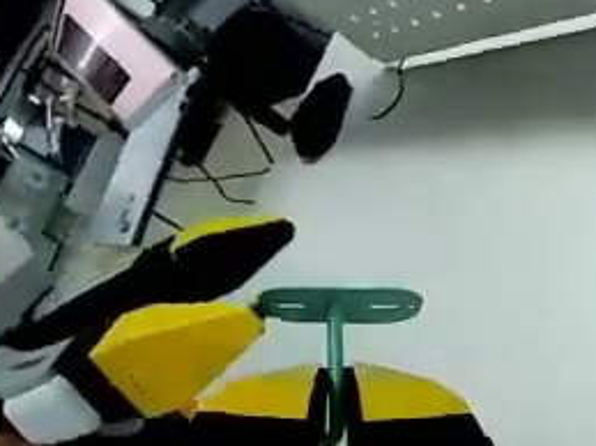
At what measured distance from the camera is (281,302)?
0.447 ft

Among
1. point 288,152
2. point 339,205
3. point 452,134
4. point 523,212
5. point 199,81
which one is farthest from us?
point 199,81

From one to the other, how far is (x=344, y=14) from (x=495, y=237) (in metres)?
0.24

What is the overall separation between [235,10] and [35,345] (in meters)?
2.63

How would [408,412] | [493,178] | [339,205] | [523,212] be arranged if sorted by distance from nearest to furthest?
[408,412], [523,212], [493,178], [339,205]

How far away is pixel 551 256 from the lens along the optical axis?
0.24m

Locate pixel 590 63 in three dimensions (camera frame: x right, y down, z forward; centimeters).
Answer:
(18.8, -9.6, 26.0)

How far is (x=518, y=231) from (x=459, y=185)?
2.70 inches

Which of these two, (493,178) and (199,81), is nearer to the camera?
(493,178)

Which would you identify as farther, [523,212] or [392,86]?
[392,86]

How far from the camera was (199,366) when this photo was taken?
0.443ft

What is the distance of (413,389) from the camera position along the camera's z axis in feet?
0.31

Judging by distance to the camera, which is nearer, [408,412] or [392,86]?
[408,412]

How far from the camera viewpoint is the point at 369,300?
0.427ft

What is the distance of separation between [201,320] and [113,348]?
0.03m

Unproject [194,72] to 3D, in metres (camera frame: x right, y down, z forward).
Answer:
(-0.149, -0.210, 0.657)

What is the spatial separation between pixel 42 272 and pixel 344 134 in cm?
34.4

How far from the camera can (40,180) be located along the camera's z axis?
5157 millimetres

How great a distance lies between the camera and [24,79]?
16.515 feet

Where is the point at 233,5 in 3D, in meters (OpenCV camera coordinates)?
(-0.379, -1.214, 2.535)

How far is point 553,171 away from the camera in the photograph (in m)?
0.26

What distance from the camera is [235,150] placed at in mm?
3060

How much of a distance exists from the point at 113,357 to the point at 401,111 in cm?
35.0
